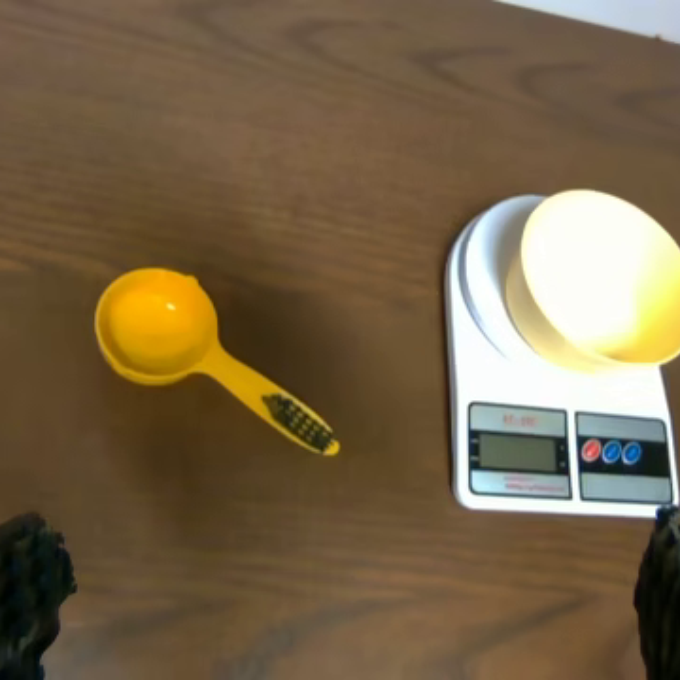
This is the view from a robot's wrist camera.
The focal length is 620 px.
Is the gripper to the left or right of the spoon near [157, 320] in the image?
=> right
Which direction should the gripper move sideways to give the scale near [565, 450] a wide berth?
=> left
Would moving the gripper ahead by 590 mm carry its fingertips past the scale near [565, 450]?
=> yes
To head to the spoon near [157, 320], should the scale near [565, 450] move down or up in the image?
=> up
